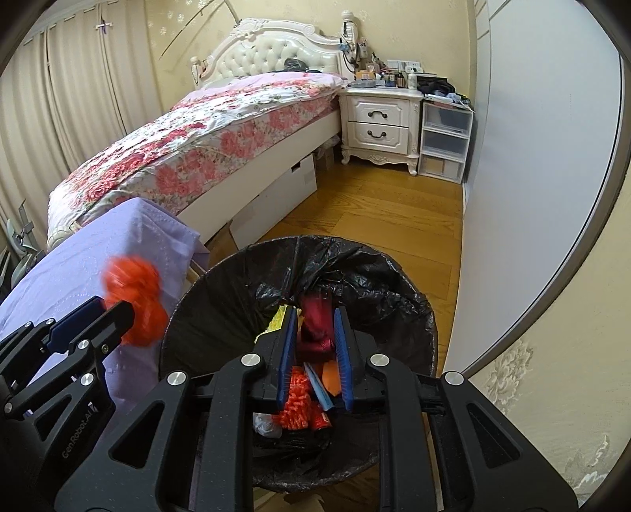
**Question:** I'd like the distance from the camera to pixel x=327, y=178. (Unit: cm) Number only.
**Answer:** 153.4

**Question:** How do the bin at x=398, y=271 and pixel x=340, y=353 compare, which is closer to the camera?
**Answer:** pixel x=340, y=353

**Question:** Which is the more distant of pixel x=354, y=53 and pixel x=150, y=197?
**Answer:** pixel x=354, y=53

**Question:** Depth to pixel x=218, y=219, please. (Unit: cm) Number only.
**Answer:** 85.5

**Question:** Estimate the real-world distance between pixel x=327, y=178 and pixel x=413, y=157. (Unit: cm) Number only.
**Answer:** 58.2

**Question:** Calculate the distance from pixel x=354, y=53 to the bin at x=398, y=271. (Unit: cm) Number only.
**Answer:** 183.7

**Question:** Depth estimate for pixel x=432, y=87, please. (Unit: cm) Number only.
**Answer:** 108.5

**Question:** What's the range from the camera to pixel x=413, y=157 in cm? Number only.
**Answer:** 139.0

